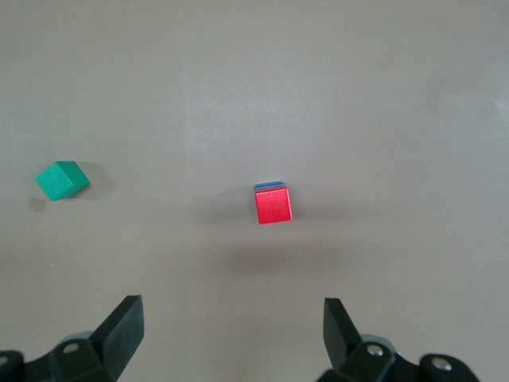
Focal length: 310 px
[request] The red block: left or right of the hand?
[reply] right
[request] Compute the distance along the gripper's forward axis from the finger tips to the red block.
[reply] about 30.4cm
